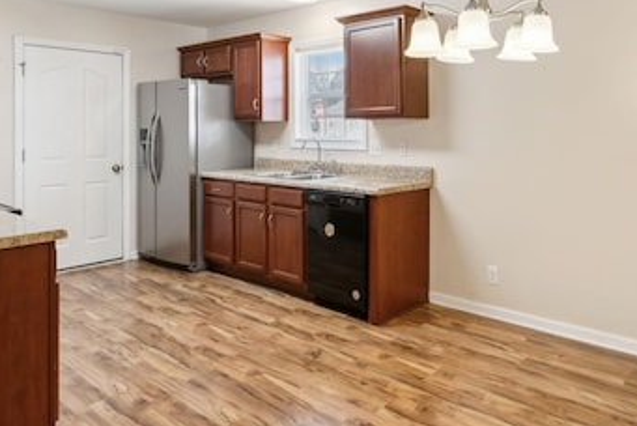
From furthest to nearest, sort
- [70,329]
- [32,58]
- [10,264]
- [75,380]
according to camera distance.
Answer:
[32,58] > [70,329] > [75,380] > [10,264]

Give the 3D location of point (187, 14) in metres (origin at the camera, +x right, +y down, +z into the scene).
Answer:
(-1.23, -1.95, 5.18)

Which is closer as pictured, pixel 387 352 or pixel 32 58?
pixel 387 352

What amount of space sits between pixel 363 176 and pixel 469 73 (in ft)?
4.24

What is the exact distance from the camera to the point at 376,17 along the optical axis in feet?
12.2

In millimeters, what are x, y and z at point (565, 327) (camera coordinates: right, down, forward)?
(1566, 725, 3208)

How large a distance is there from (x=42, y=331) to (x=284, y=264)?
2130 mm

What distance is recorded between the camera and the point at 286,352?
10.8 ft

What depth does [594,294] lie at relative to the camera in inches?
120

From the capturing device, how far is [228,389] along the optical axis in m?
2.89

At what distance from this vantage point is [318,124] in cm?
478

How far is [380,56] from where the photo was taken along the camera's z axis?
147 inches

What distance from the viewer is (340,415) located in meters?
2.55

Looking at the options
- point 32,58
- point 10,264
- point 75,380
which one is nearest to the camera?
point 10,264

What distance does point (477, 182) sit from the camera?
3.55m

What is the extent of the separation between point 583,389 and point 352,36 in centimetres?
284

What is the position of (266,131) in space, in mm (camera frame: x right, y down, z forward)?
(-482, -830, 5347)

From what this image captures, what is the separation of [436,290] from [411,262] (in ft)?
1.06

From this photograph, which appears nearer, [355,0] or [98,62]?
[355,0]

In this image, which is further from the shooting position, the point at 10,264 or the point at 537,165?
the point at 537,165

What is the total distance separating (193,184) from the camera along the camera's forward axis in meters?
5.02

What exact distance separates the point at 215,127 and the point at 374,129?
64.6 inches

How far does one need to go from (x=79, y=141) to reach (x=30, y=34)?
0.98 m
